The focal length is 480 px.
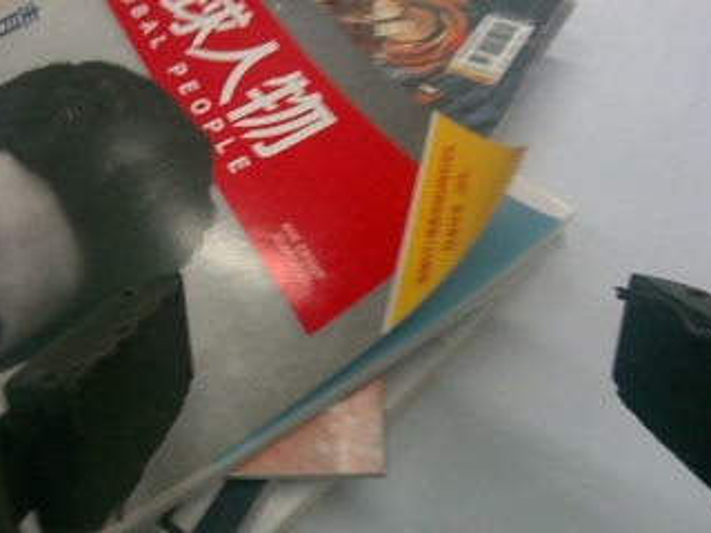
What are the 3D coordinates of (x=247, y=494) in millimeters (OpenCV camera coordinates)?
(-24, 51, 108)

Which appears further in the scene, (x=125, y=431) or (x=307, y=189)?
(x=307, y=189)

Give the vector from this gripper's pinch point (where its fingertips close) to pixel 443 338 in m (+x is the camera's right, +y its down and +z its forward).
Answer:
(0.015, 0.011, 0.021)

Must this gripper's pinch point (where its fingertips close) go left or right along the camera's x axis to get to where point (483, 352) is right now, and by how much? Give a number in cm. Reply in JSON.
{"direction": "right", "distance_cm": 3.0}

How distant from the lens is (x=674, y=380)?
7.8 cm

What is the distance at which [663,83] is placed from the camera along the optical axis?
0.666ft

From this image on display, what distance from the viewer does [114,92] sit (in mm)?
173

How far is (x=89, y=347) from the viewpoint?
68 millimetres

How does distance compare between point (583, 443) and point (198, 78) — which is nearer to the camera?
point (583, 443)

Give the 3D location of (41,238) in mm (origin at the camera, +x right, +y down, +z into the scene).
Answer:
(-92, -8, 141)

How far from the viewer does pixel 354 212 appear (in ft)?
0.456

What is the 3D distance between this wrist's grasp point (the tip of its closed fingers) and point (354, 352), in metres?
0.016

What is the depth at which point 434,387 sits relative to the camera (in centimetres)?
14.5

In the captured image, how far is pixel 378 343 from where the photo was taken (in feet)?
0.386

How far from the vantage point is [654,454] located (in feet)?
0.431

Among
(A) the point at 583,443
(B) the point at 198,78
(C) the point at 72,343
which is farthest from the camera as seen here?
(B) the point at 198,78

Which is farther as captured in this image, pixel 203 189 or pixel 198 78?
pixel 198 78

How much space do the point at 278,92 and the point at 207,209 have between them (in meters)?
0.053

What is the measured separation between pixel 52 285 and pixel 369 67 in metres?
0.124

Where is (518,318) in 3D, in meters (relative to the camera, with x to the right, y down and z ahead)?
(0.052, 0.017, 0.154)

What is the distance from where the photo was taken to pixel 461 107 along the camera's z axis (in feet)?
0.550

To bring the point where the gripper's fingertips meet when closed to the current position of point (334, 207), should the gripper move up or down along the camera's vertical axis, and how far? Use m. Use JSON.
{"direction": "up", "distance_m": 0.026}

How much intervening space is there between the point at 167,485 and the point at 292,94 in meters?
0.126

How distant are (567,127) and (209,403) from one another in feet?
0.556

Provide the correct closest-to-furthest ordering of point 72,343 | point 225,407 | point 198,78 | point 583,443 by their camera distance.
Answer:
point 72,343 < point 225,407 < point 583,443 < point 198,78

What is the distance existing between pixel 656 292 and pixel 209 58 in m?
0.165

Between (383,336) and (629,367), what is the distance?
54 mm
